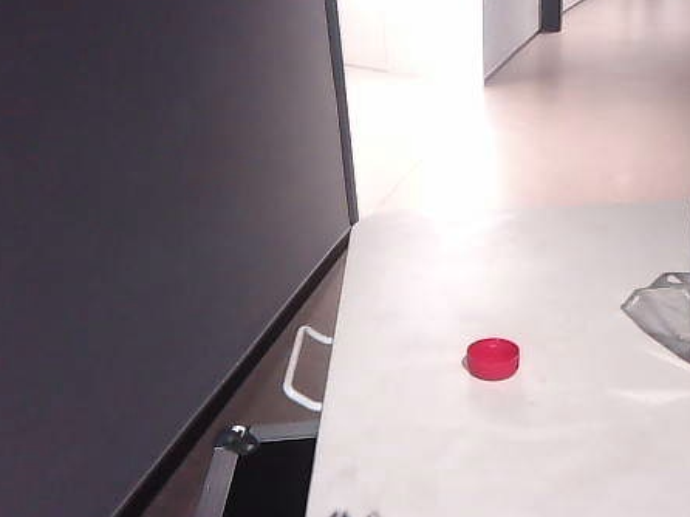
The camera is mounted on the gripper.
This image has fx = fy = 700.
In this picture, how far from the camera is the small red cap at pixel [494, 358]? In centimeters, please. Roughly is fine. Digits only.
43
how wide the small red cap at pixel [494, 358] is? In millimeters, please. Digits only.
32
